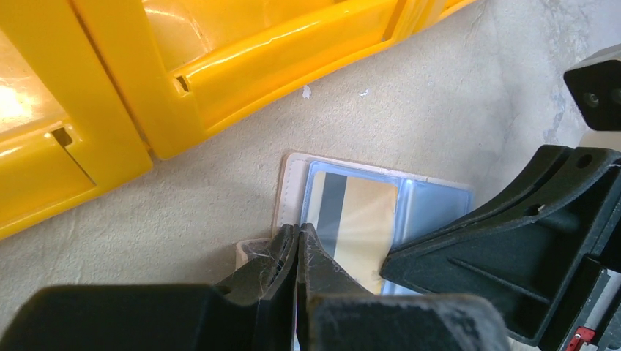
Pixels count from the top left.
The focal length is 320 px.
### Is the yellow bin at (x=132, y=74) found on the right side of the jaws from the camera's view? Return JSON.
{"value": false}

